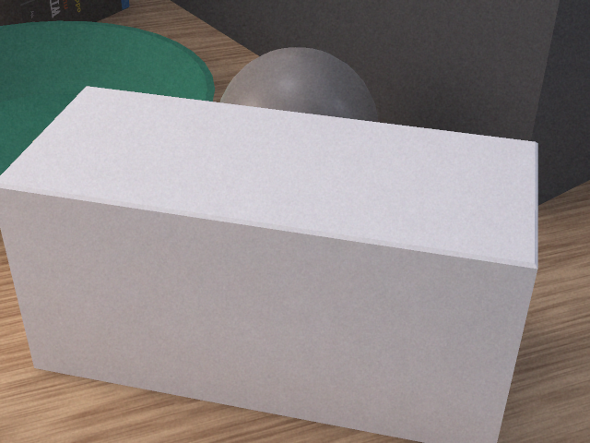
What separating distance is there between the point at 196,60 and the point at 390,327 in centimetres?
18.5

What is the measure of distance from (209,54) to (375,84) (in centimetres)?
10.3

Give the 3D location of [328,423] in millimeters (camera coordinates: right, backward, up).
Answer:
(9, -221, -53)

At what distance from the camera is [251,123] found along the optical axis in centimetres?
22.5

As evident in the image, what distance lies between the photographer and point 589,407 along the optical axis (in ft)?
0.75

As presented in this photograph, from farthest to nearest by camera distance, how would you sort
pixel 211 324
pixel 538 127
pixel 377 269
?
pixel 538 127, pixel 211 324, pixel 377 269

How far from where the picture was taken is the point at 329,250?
18.8cm

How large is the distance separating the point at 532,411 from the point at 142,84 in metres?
0.21

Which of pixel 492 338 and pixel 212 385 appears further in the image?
pixel 212 385

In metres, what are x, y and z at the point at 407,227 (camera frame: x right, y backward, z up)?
(0.025, -0.188, -0.001)

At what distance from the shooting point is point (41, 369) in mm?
238

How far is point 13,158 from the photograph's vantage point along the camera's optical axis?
0.32m

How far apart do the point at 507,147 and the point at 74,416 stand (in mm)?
135

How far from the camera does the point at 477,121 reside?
0.30 meters

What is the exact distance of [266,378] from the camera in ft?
0.71

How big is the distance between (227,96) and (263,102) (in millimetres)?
18

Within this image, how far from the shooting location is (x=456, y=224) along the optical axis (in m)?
0.19

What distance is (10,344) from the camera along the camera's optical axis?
24.5cm

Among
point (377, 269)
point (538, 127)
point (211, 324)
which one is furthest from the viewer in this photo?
point (538, 127)

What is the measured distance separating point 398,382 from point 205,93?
0.16 meters

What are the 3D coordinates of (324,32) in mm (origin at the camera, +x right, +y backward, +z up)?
(12, -357, 80)

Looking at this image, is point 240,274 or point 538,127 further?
point 538,127
